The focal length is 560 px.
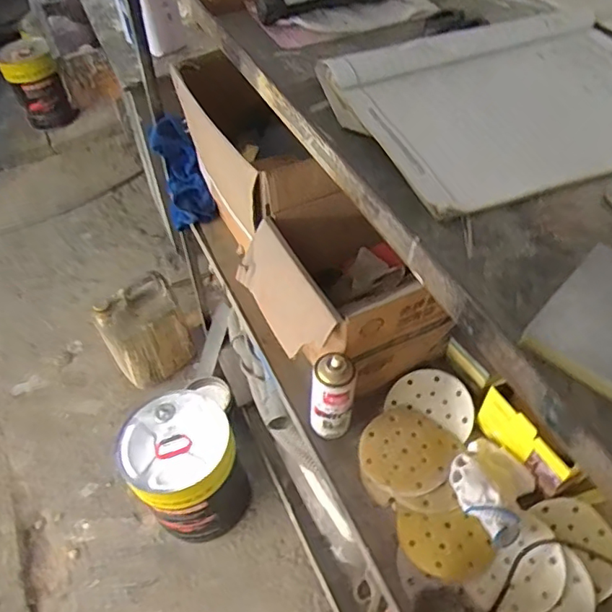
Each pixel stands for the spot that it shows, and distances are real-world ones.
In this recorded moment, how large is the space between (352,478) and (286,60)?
60.8cm

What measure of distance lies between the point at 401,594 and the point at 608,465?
0.588 meters

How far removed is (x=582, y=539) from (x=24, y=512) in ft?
4.729

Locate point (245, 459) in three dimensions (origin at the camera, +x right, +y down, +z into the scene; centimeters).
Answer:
(-17.4, 44.4, 160.9)

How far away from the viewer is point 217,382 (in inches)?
65.05

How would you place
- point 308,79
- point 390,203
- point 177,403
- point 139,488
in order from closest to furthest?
point 390,203 → point 308,79 → point 139,488 → point 177,403

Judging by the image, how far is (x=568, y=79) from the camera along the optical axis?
1.640ft

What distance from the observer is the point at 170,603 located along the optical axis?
138.9 cm

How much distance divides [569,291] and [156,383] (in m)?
1.647

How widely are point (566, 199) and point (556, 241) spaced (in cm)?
4.9

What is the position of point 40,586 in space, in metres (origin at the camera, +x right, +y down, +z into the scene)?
(-0.692, 0.730, 1.446)

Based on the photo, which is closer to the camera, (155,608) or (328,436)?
(328,436)

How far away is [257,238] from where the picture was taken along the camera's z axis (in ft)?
3.070

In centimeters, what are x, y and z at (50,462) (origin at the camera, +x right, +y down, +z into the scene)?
(-76.9, 47.1, 167.5)

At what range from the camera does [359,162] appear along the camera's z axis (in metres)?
0.430

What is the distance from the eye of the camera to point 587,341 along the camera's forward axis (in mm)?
307

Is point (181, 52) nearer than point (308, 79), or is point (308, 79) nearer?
point (308, 79)

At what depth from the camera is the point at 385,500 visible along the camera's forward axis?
2.758 ft

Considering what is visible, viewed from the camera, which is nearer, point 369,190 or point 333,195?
point 369,190

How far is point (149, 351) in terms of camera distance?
1663 millimetres

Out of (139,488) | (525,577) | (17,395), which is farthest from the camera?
(17,395)

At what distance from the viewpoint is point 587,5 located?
0.571 metres

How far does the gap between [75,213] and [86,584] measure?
5.420ft
